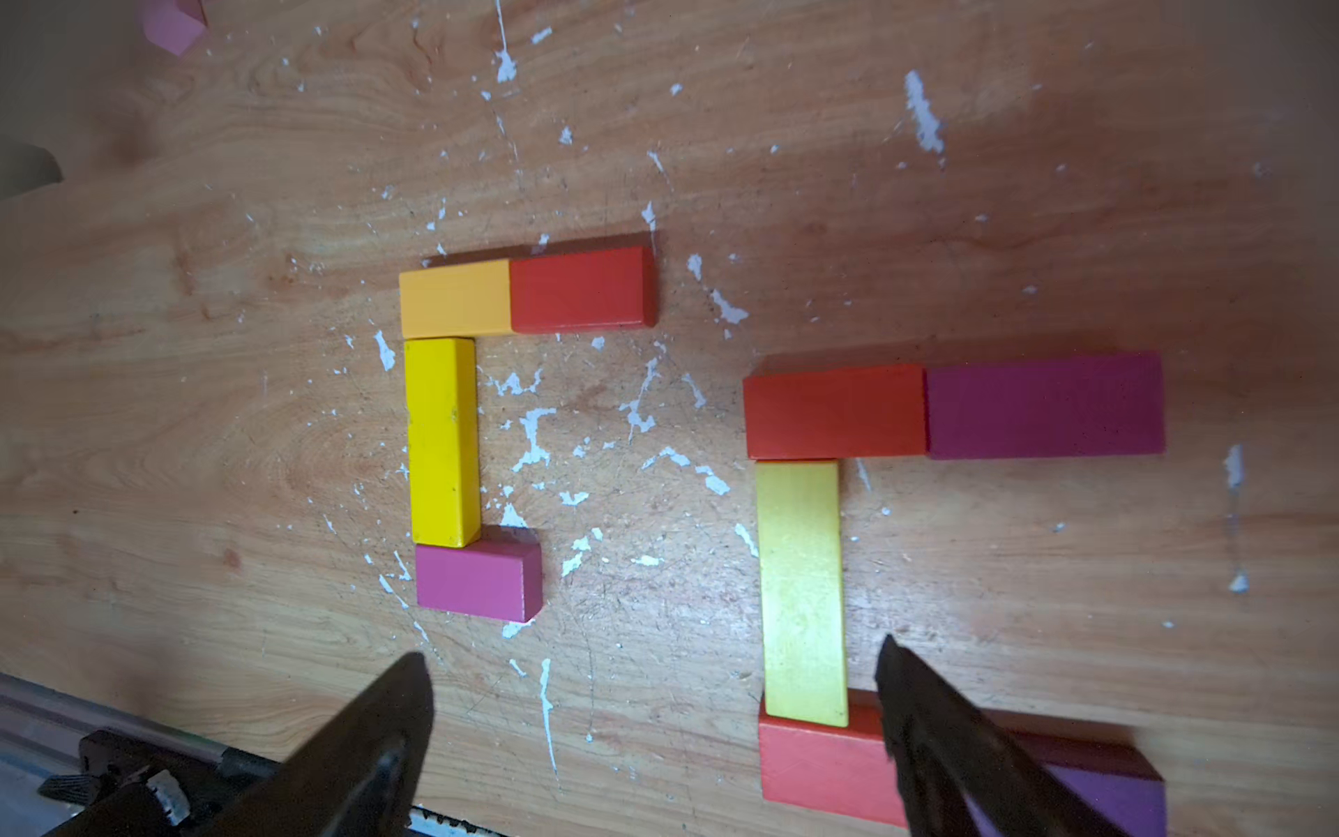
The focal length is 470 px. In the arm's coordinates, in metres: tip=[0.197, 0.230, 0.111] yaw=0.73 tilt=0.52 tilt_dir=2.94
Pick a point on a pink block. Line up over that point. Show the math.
Pink block: at (485, 579)
Going straight down, the gripper lands at: (739, 531)
Gap right in the picture ≈ -0.111 m
Gap up in the picture ≈ -0.028 m
Picture right, in the arm's axes = (cos(yaw), sin(yaw)) = (cos(0.73), sin(0.73)) = (0.745, 0.667)
Picture up, in the arm's axes = (-sin(yaw), cos(yaw)) = (-0.667, 0.745)
Move = gap right × picture right + gap up × picture up = -0.111 × (0.745, 0.667) + (-0.028) × (-0.667, 0.745) = (-0.064, -0.095) m
Target = tip + move = (0.197, 0.230) + (-0.064, -0.095) = (0.133, 0.135) m
Distance to move = √((-0.064)² + (-0.095)²) = 0.115 m
Lined up already (within 0.02 m)? 0.115 ≥ 0.02, so no
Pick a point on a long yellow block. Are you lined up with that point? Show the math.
Long yellow block: at (797, 486)
Going straight down, the gripper lands at: (739, 531)
Gap right in the picture ≈ 0.023 m
Gap up in the picture ≈ 0.021 m
Picture right, in the arm's axes = (cos(yaw), sin(yaw)) = (cos(0.73), sin(0.73)) = (0.745, 0.667)
Picture up, in the arm's axes = (-sin(yaw), cos(yaw)) = (-0.667, 0.745)
Move = gap right × picture right + gap up × picture up = 0.023 × (0.745, 0.667) + 0.021 × (-0.667, 0.745) = (0.003, 0.031) m
Target = tip + move = (0.197, 0.230) + (0.003, 0.031) = (0.200, 0.261) m
Distance to move = √(0.003² + 0.031²) = 0.031 m
Lined up (within 0.02 m)? 0.031 ≥ 0.02, so no
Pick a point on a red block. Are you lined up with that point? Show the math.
Red block: at (583, 291)
Going straight down, the gripper lands at: (739, 531)
Gap right in the picture ≈ -0.062 m
Gap up in the picture ≈ 0.089 m
Picture right, in the arm's axes = (cos(yaw), sin(yaw)) = (cos(0.73), sin(0.73)) = (0.745, 0.667)
Picture up, in the arm's axes = (-sin(yaw), cos(yaw)) = (-0.667, 0.745)
Move = gap right × picture right + gap up × picture up = -0.062 × (0.745, 0.667) + 0.089 × (-0.667, 0.745) = (-0.106, 0.025) m
Target = tip + move = (0.197, 0.230) + (-0.106, 0.025) = (0.091, 0.255) m
Distance to move = √((-0.106)² + 0.025²) = 0.109 m
Lined up (within 0.02 m)? 0.109 ≥ 0.02, so no
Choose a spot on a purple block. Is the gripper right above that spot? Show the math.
Purple block: at (1081, 405)
Going straight down, the gripper lands at: (739, 531)
Gap right in the picture ≈ 0.104 m
Gap up in the picture ≈ 0.050 m
Picture right, in the arm's axes = (cos(yaw), sin(yaw)) = (cos(0.73), sin(0.73)) = (0.745, 0.667)
Picture up, in the arm's axes = (-sin(yaw), cos(yaw)) = (-0.667, 0.745)
Move = gap right × picture right + gap up × picture up = 0.104 × (0.745, 0.667) + 0.050 × (-0.667, 0.745) = (0.044, 0.107) m
Target = tip + move = (0.197, 0.230) + (0.044, 0.107) = (0.241, 0.337) m
Distance to move = √(0.044² + 0.107²) = 0.116 m
Lined up (within 0.02 m)? 0.116 ≥ 0.02, so no
